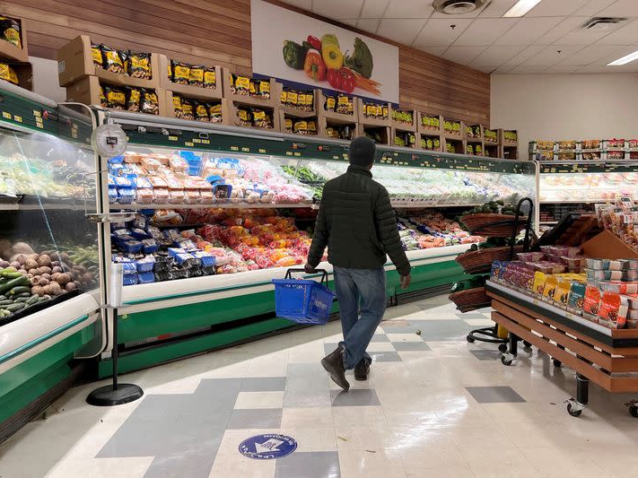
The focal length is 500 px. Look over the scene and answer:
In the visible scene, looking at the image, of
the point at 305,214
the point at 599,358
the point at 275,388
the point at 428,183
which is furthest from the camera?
the point at 428,183

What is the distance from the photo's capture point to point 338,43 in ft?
24.7

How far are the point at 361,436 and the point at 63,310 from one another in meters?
1.92

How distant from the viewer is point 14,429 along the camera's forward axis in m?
2.87

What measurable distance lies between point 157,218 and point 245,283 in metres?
1.13

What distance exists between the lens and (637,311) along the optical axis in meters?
2.67

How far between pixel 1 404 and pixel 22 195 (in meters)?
1.32

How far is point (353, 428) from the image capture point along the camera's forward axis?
2.93 meters

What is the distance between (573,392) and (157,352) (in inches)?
123

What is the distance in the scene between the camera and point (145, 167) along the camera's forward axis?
14.8 ft

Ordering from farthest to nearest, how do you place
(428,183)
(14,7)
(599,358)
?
(428,183) > (14,7) > (599,358)

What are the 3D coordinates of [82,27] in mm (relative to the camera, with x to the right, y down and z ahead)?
(-2265, -2026, 4828)

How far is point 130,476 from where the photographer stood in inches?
94.8

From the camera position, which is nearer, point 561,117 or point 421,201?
point 421,201

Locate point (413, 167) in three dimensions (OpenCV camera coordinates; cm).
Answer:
(137, -104, 726)

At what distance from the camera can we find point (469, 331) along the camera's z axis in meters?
5.16

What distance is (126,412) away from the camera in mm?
3153

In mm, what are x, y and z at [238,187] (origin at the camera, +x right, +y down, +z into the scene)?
(-783, -496, 4878)

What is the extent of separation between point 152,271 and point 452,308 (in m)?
3.81

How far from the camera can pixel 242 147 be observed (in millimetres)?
4983

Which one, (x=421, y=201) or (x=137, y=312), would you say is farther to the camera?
(x=421, y=201)

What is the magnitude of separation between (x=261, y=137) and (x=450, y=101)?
18.6 ft

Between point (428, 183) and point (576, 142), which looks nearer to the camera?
point (428, 183)
